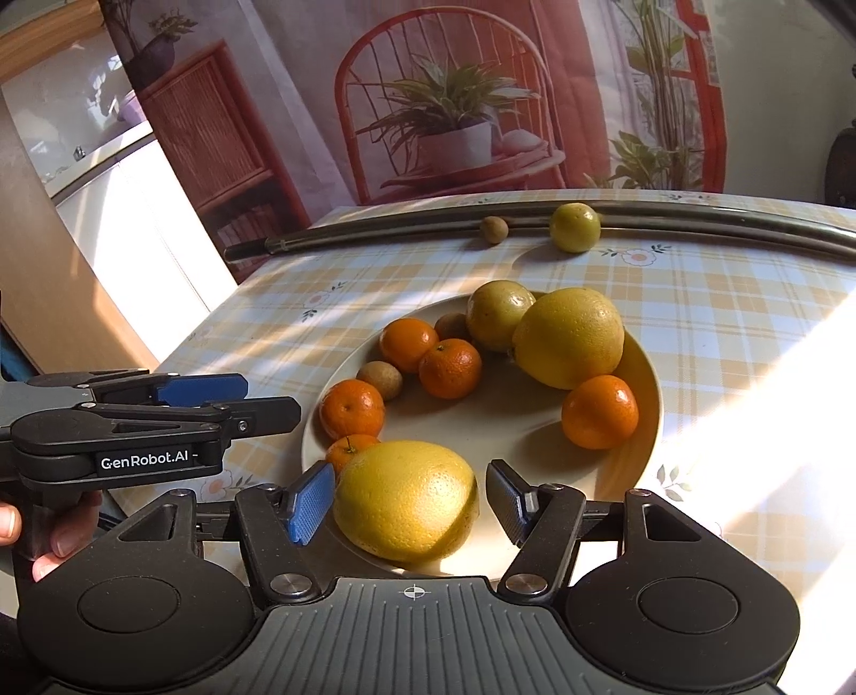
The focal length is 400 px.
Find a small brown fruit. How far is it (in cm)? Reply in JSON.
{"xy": [381, 375], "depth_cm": 24.6}
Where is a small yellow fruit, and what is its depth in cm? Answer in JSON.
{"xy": [575, 225], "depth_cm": 30.7}
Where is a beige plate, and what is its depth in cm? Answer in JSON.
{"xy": [509, 418], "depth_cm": 21.5}
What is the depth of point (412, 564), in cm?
12.6
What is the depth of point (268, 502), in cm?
8.8
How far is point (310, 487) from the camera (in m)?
0.112
